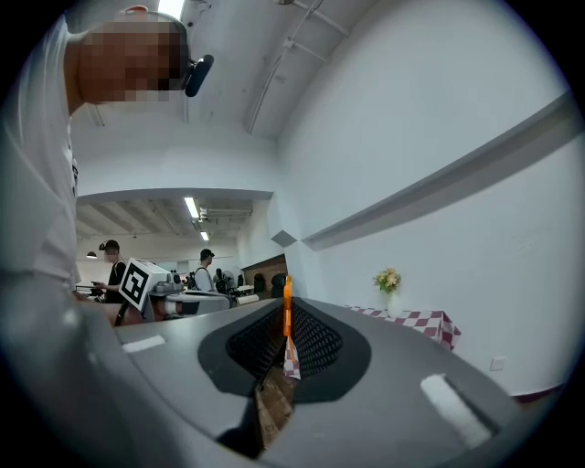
The camera is separated from the spot at <363, 303> by 99 centimeters.
Going straight from the spot at <281, 284> to the spot at <281, 117> covers 221 centimeters.
Of the spot at <281, 117> and the spot at <233, 233>, the camera is farther from the spot at <233, 233>.
The distance from the camera to the spot at <281, 284> comes out to 153 centimeters.
Between the spot at <174, 249> and the spot at <233, 233>, the distance is 299 centimeters.
In this photo, of the spot at <184, 246> and the spot at <186, 155>, the one closer to the camera is the spot at <186, 155>.
